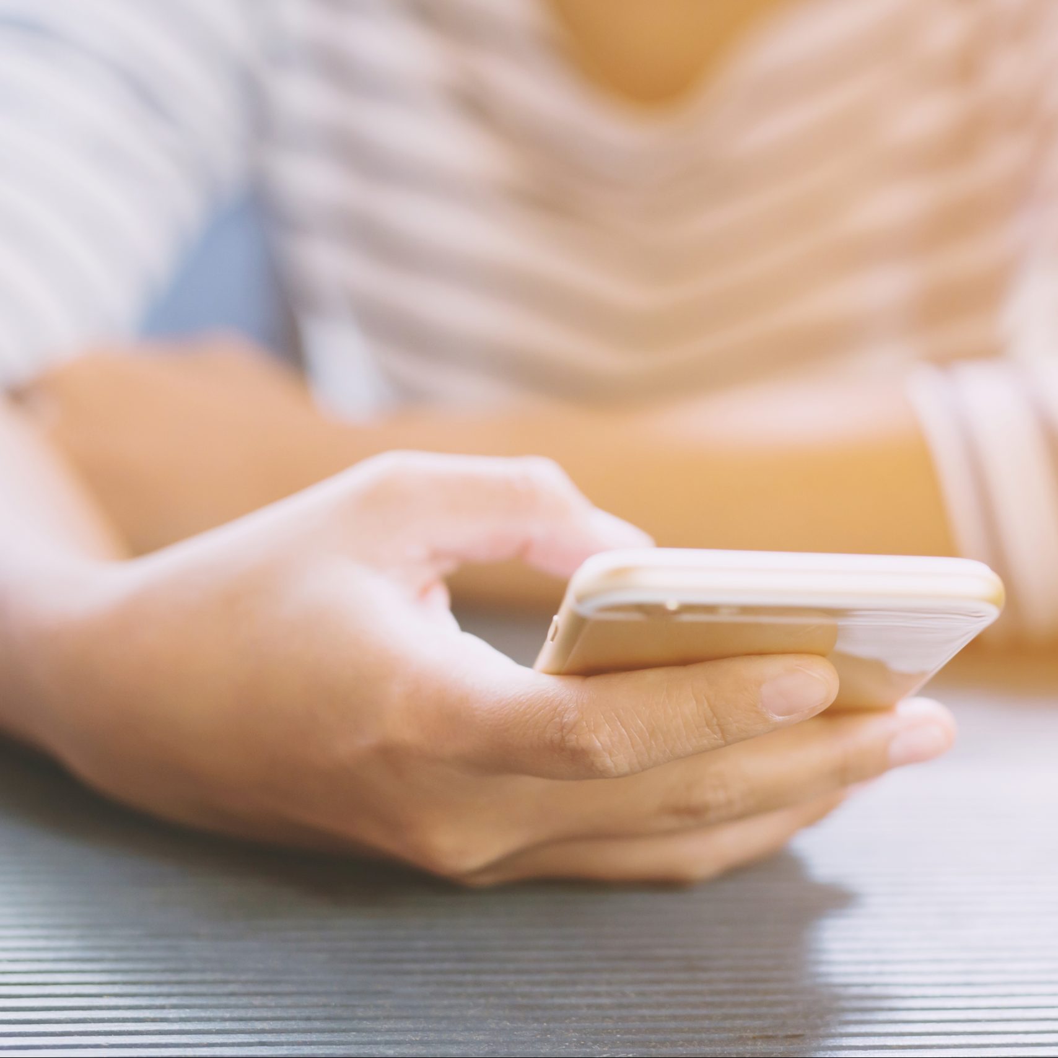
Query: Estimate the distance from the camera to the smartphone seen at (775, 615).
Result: 23.7 centimeters.
